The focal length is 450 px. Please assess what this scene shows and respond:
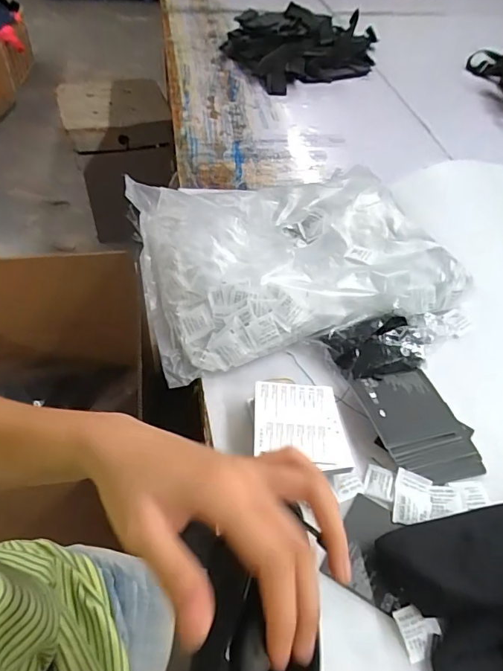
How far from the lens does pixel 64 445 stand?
0.839ft

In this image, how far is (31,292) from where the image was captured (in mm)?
1053

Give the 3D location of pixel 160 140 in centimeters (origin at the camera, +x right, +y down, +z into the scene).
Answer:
(-34.4, -72.2, 173.2)

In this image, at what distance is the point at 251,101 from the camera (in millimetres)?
1219

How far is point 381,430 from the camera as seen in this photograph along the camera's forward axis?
0.529 metres

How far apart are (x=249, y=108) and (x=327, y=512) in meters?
1.168

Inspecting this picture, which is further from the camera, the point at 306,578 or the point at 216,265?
the point at 216,265

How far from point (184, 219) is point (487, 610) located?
0.600 metres

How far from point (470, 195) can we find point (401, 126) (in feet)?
1.113

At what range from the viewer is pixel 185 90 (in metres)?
1.271

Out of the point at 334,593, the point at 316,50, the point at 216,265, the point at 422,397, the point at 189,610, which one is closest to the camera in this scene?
the point at 189,610

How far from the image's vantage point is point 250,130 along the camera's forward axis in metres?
1.118

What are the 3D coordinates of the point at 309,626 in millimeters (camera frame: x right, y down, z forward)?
(27, 135, 198)

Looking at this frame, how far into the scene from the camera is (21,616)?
0.825 ft

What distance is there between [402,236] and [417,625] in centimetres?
55.0

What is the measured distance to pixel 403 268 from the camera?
2.190 feet

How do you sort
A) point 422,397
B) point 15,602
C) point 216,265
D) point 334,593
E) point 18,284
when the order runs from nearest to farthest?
point 15,602 < point 334,593 < point 422,397 < point 216,265 < point 18,284

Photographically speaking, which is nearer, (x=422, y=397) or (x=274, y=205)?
(x=422, y=397)

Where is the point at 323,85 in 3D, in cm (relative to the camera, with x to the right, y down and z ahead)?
(20.5, -72.1, 138.7)

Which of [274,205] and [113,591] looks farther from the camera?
[274,205]

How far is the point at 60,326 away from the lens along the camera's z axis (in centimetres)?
110.7

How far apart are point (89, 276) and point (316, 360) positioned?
0.621 meters

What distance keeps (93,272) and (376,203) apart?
606 millimetres
